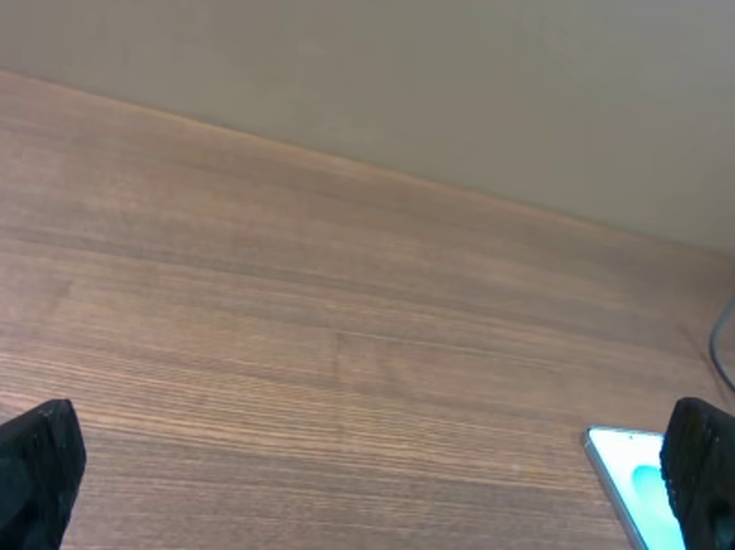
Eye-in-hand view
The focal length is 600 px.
<question>To grab the phone, do I steer left or right? Tell me briefly.</question>
<answer>The phone is positioned to the gripper's right.</answer>
<question>If we only count the gripper's forward direction, how far is the phone from the fingertips, in cm? Roughly is fine. Tell me briefly.</question>
<answer>Depth-wise, along the approach, the phone lies in front of the fingers by 20 centimeters.</answer>
<question>To have my jaws aim straight at the phone, which way in my camera view: up or down? Tell me briefly.</question>
<answer>To point right at the phone, the image-frame shift for the gripper is down.</answer>
